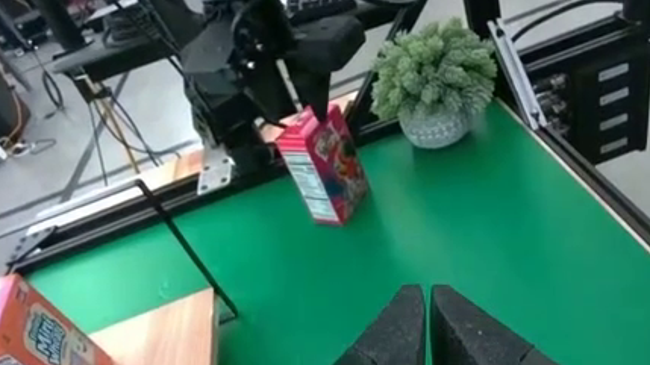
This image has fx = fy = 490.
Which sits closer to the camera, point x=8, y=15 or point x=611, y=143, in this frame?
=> point x=611, y=143
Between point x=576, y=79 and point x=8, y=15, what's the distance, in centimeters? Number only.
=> 576.9
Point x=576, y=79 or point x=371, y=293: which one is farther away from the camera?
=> point x=576, y=79
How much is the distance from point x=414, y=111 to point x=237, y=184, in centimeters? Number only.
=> 27.8
